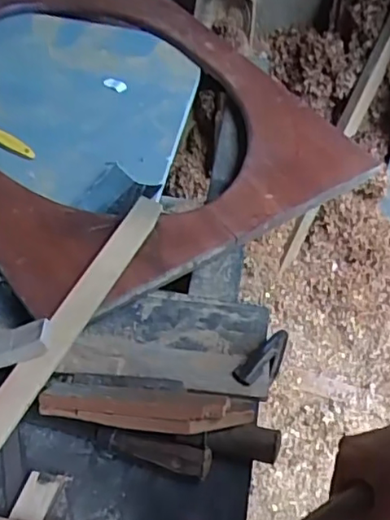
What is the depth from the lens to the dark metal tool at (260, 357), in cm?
64.3
